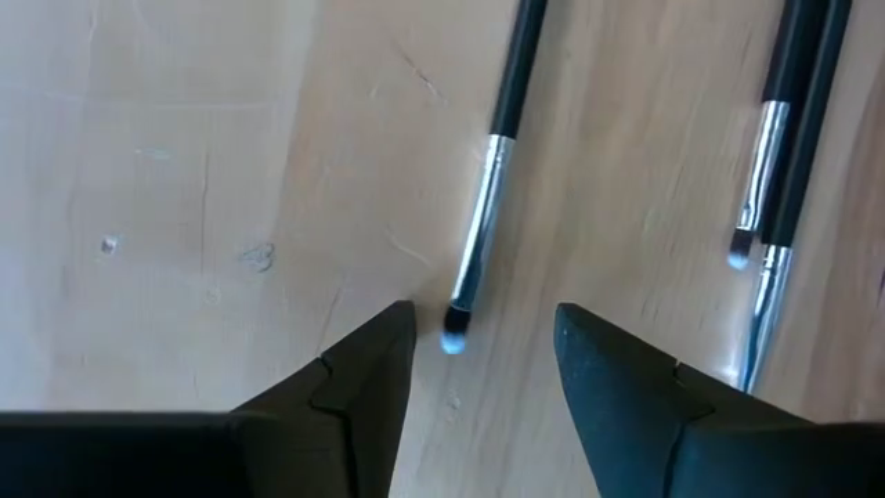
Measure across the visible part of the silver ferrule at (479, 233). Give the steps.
Real size ≈ 3.8 cm
Endpoints: (462, 308), (503, 136)
Size in pixels = √((503 - 462)² + (308 - 136)²) = 177 px
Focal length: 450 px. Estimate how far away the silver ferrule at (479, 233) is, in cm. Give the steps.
Depth = focal length × real size / size in pixels = 450 × 3.8 / 177 = 9.7 cm
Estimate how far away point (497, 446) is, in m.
0.11
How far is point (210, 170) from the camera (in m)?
0.09
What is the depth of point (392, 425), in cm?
8.3
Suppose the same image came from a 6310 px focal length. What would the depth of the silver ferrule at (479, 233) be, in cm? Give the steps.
Depth = focal length × real size / size in pixels = 6310 × 3.8 / 177 = 135.5 cm
